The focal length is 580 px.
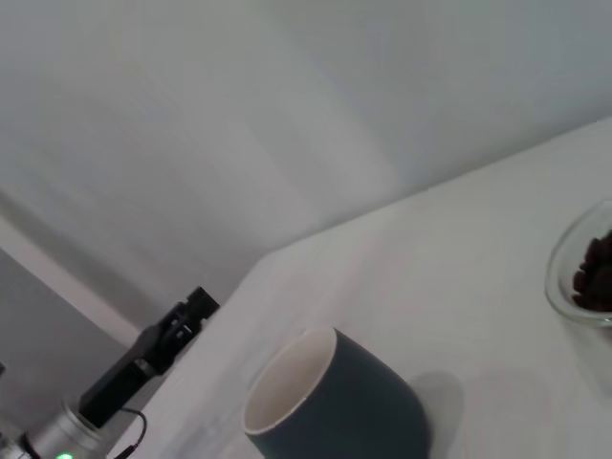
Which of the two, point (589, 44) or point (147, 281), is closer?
point (589, 44)

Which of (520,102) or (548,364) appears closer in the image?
(548,364)

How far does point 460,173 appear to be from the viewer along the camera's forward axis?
2.039ft

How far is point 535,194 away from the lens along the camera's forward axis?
470 mm

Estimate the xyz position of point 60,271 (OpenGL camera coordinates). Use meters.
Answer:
(-0.654, -0.104, -1.516)

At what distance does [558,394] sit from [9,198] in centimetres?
131.4

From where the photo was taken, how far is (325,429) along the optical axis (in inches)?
12.19

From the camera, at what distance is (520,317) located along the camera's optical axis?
0.37 meters

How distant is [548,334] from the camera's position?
13.54 inches

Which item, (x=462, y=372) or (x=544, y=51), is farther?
(x=544, y=51)

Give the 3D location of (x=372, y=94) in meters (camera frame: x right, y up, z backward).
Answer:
(0.062, 0.142, -0.603)

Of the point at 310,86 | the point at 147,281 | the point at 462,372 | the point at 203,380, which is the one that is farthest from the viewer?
the point at 147,281

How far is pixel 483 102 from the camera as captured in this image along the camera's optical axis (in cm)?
54.5

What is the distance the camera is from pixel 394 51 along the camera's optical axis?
0.55 meters

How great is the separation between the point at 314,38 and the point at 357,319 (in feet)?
0.93

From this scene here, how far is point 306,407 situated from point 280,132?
1.528 feet

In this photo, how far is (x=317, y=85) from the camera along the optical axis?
0.63m

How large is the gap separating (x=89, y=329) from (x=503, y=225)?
4.589 ft

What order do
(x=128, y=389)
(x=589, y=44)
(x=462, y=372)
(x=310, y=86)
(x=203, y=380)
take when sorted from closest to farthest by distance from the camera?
(x=462, y=372)
(x=589, y=44)
(x=128, y=389)
(x=310, y=86)
(x=203, y=380)

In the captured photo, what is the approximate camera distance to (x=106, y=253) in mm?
1295

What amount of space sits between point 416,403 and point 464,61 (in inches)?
12.39

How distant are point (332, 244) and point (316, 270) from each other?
4.9cm

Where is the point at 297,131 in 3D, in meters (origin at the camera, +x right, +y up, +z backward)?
(-0.018, 0.121, -0.702)
